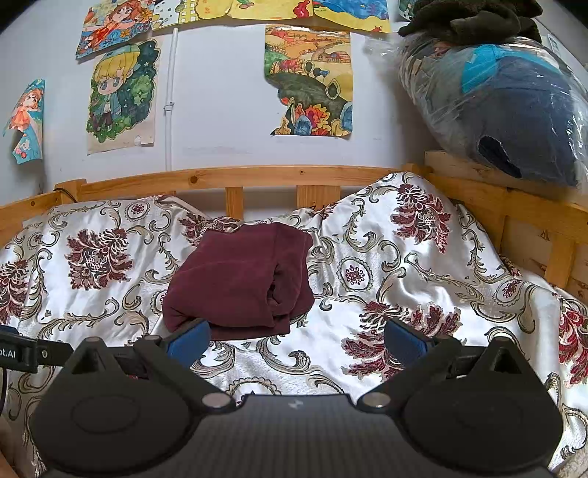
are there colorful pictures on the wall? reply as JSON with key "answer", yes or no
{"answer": "yes"}

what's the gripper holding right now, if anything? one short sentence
The gripper isn't holding anything.

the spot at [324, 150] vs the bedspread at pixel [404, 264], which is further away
The spot at [324, 150] is further.

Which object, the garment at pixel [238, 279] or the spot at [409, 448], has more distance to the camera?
The farther one is the garment at pixel [238, 279].

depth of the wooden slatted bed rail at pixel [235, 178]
The camera is 0.672 meters from the wooden slatted bed rail at pixel [235, 178].

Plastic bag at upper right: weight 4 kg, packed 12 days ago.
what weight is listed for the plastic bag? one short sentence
The plastic bag's listed weight is 4 kg.

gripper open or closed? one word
Open

